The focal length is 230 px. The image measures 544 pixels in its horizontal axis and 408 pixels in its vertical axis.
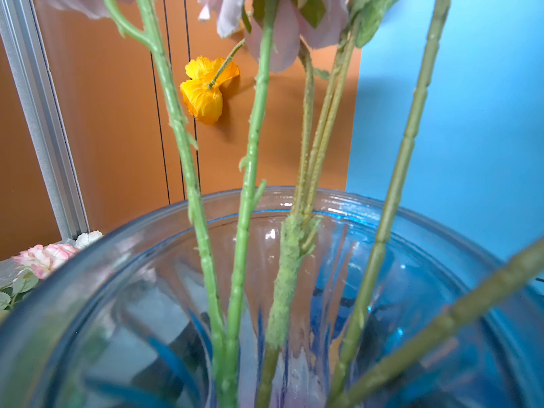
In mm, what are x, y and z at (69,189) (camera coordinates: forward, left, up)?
(540, 451, 32)

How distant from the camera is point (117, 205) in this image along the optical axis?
47.0 cm

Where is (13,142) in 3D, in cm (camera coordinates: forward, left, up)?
(47.7, 50.7, 11.3)

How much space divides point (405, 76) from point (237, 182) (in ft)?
0.658

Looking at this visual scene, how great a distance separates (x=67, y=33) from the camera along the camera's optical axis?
1.318 feet

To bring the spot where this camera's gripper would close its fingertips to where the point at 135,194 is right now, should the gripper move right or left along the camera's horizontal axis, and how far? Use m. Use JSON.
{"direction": "left", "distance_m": 0.246}

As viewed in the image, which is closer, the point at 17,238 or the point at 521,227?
the point at 521,227

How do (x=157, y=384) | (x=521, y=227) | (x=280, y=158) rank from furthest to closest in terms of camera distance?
1. (x=280, y=158)
2. (x=521, y=227)
3. (x=157, y=384)

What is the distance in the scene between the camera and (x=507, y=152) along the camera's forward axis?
0.493ft

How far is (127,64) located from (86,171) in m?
0.275

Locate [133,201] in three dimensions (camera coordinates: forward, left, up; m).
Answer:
(0.432, 0.250, 0.004)

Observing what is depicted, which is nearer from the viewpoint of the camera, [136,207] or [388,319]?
[388,319]

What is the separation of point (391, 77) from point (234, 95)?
160mm

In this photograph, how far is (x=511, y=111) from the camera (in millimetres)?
143

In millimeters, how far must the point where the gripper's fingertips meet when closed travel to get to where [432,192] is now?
164

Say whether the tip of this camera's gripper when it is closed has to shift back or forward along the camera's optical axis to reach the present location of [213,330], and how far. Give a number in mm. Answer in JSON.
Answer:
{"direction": "back", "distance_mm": 26}

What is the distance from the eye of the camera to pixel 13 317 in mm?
59

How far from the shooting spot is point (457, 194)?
172 mm

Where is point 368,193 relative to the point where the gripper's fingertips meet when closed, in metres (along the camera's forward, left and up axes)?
(0.112, -0.086, 0.057)

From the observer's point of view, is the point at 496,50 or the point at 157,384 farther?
the point at 496,50

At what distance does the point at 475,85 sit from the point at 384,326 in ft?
0.567

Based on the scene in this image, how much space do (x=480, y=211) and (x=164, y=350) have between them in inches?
8.59

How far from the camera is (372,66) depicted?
179 mm

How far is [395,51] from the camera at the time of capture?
0.169m

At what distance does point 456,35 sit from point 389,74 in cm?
4.5

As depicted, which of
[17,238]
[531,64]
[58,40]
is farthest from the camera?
[17,238]

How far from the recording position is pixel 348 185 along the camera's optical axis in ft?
0.708
